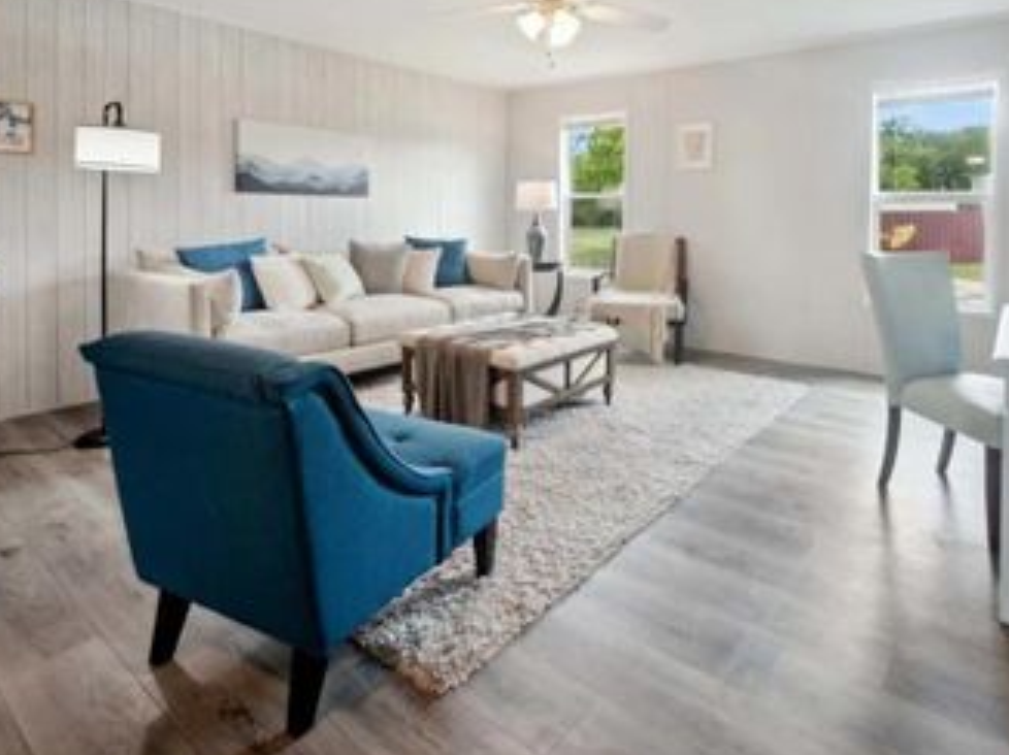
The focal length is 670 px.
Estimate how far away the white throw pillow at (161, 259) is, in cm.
401.2
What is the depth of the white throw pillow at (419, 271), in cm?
525.4
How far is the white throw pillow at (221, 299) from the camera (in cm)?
357.1
